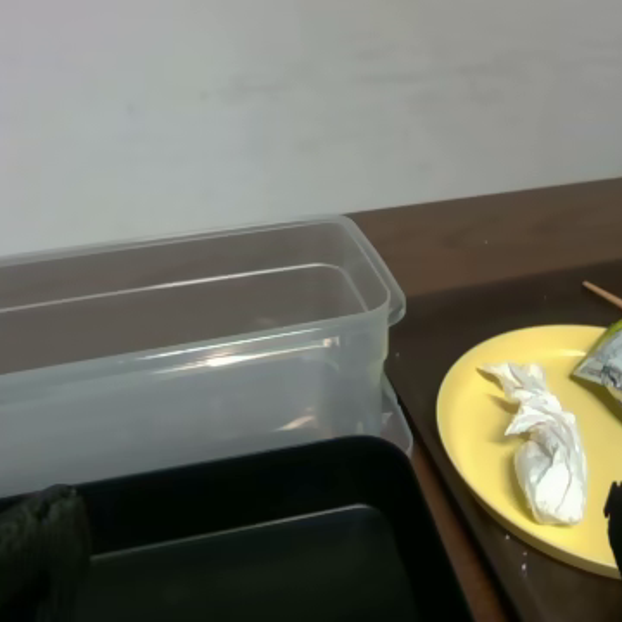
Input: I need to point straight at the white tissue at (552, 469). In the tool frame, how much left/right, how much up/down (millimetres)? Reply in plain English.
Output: The in-plane displacement from the gripper axis to the white tissue at (552, 469) amounts to 101 mm right and 114 mm down.
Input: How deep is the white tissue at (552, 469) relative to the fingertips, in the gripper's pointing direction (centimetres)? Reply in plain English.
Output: Ignoring sideways offset, the white tissue at (552, 469) is ahead of the fingertips along the approach axis by 13.9 cm.
